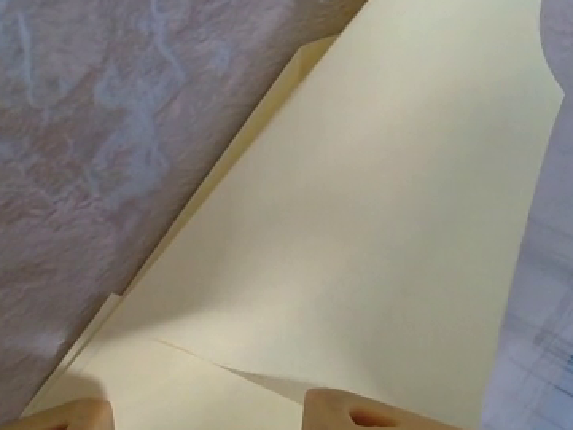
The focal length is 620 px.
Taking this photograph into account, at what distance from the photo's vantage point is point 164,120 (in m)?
0.077

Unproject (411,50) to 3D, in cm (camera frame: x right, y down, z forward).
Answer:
(2.3, -3.1, 11.9)

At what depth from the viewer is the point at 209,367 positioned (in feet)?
0.353

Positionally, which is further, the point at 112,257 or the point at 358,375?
the point at 358,375

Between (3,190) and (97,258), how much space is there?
0.018 metres

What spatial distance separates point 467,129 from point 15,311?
119 millimetres

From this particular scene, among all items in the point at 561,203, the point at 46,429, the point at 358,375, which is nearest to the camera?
the point at 46,429

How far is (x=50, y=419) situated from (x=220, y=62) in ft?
0.171

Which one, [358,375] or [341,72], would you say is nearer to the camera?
[341,72]

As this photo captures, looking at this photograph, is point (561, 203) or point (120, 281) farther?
point (561, 203)

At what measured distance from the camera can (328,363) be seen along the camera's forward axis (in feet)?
0.487

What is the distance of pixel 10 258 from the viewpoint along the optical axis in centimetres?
6.7

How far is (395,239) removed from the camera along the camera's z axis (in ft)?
0.495

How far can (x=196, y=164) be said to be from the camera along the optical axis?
0.279 feet

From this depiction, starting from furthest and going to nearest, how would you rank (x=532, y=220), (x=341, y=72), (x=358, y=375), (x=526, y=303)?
1. (x=526, y=303)
2. (x=532, y=220)
3. (x=358, y=375)
4. (x=341, y=72)

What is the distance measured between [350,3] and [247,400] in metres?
0.076

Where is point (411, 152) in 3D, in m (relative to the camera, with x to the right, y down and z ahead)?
(0.026, -0.014, 0.137)

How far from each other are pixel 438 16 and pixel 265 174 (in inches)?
1.98

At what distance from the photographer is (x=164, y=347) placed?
9.6 cm

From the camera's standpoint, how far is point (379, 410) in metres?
0.085

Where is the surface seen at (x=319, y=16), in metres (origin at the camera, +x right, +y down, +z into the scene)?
(0.005, -0.029, 0.093)

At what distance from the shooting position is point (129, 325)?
87 mm
